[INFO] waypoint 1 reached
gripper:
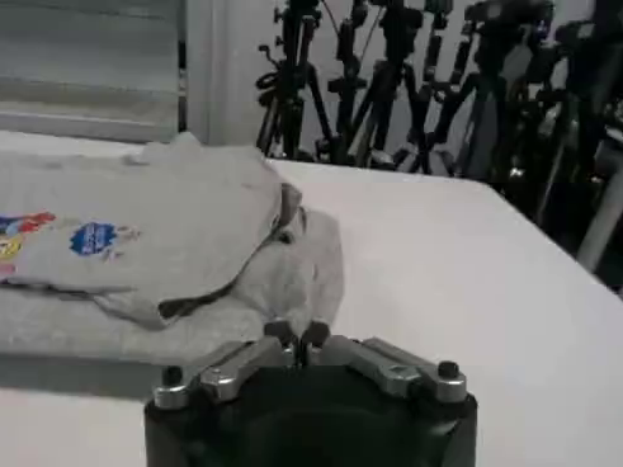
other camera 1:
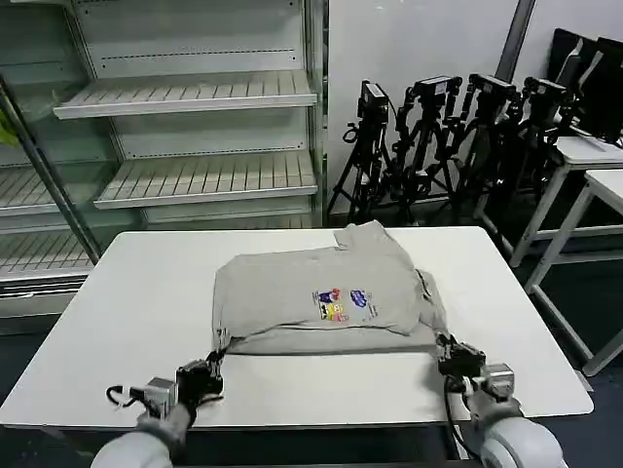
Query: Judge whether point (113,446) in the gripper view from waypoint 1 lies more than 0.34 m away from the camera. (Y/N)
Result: N
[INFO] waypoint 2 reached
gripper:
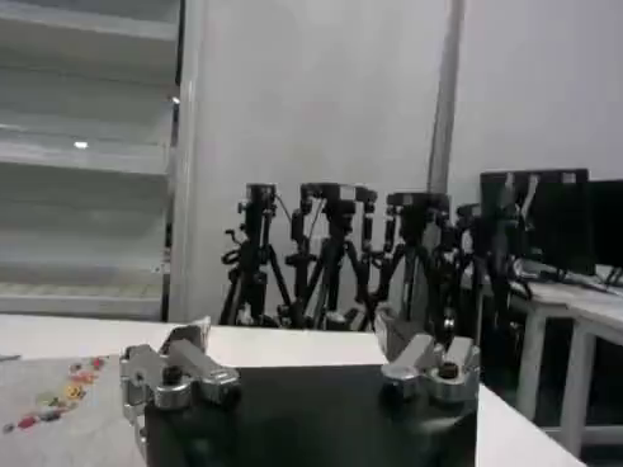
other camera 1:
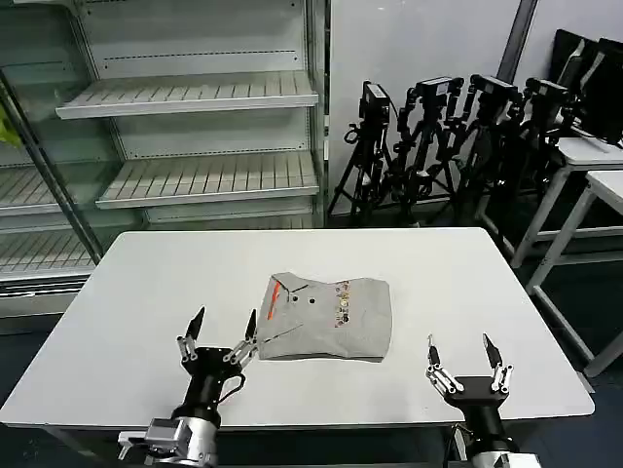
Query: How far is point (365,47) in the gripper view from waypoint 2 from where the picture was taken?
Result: 1.796 m
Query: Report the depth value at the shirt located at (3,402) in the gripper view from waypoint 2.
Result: 0.386 m
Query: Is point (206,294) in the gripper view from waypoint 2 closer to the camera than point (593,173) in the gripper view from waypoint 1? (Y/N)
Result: N
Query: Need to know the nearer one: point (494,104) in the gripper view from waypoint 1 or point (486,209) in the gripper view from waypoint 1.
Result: point (486,209) in the gripper view from waypoint 1
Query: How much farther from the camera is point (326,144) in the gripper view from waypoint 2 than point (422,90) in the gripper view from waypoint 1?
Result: 0.557 m
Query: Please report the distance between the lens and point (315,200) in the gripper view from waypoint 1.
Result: 0.480 m
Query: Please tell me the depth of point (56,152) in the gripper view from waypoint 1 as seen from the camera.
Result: 0.526 m
